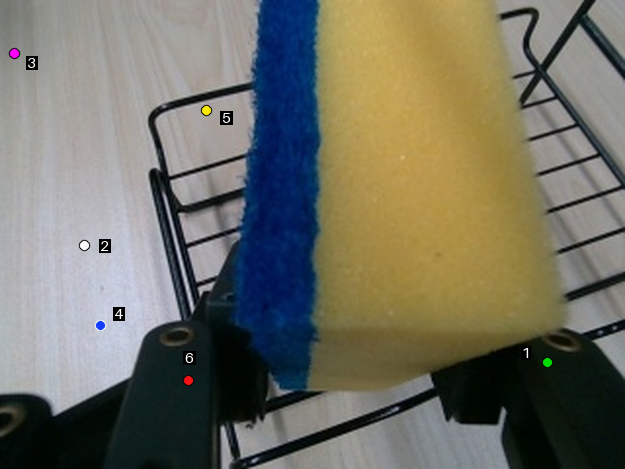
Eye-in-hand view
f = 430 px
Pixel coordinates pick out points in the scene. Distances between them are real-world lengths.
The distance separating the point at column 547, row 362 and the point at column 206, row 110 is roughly 23.0 cm.
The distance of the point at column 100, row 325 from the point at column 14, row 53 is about 20.0 cm.
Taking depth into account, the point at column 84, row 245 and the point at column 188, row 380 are 18.7 cm apart.
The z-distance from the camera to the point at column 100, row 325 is 20.1 cm.
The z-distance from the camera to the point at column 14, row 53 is 27.1 cm.
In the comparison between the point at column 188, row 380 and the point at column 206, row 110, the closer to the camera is the point at column 188, row 380.
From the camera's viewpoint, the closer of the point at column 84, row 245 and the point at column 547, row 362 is the point at column 547, row 362.
